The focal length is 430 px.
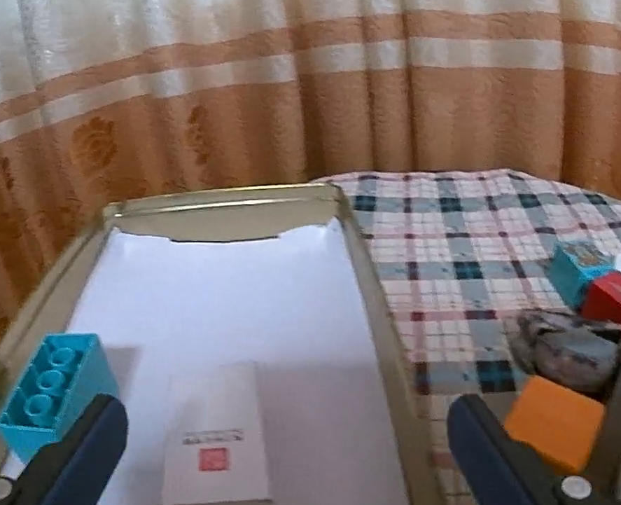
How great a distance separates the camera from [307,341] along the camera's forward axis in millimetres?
244

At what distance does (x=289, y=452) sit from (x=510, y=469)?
12.5cm

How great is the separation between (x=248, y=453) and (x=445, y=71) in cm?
44.6

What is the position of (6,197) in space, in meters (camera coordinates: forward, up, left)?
(0.683, 0.118, 0.592)

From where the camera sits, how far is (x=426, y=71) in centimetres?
44.6

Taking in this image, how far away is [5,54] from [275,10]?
1.455ft

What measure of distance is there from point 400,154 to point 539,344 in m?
0.352

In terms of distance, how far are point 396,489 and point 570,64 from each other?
0.529 metres

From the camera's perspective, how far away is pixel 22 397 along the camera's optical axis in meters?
0.150

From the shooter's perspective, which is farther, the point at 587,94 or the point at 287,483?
the point at 587,94

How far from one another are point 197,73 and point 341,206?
1.027ft

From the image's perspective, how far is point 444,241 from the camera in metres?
0.345

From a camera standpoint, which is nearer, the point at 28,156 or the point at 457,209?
the point at 457,209

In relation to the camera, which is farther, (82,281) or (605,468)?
(82,281)

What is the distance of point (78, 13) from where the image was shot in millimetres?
481

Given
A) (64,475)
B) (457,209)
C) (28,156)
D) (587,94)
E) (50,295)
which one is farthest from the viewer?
(28,156)

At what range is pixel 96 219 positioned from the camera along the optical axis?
0.309m

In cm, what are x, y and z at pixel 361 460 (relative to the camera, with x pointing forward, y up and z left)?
(17.1, -9.0, -2.3)

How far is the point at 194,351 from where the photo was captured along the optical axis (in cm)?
23.8

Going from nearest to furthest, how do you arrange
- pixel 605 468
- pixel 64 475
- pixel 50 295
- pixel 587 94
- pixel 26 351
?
pixel 64 475 < pixel 605 468 < pixel 26 351 < pixel 50 295 < pixel 587 94

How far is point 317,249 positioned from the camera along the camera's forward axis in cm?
32.9

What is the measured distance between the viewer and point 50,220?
0.641 metres

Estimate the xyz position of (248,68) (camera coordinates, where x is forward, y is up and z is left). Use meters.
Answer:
(0.503, 0.234, 0.075)
